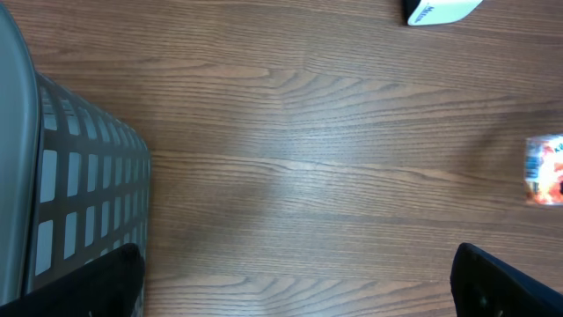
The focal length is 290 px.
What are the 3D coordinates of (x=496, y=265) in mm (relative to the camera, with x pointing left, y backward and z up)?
(-55, -73, -27)

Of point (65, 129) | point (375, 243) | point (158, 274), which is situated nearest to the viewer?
point (65, 129)

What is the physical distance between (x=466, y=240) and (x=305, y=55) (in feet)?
1.170

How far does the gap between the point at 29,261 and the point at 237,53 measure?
33.2cm

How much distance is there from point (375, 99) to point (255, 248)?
268mm

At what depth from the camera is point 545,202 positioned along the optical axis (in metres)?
0.311

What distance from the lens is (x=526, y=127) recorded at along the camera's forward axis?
1.404ft

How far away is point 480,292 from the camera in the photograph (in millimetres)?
79

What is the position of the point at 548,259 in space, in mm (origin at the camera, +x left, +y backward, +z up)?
(-402, -428, -151)

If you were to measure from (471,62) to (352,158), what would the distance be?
233mm

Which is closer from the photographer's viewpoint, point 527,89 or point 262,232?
point 262,232

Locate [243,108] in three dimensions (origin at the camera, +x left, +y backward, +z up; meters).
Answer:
(0.054, -0.390, 0.069)

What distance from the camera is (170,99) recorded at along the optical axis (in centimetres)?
38.2

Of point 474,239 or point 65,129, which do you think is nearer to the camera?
point 65,129

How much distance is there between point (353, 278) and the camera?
40.2cm

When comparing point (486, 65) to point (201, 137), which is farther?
point (486, 65)

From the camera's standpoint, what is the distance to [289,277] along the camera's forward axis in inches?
15.51

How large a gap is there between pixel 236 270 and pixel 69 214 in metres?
0.259

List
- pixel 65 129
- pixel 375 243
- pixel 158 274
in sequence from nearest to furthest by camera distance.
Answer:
1. pixel 65 129
2. pixel 158 274
3. pixel 375 243

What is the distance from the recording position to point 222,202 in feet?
1.268

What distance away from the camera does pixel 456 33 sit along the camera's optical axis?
1.377 feet

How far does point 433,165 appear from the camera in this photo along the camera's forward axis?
0.413 metres

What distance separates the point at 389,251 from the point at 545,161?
0.210m
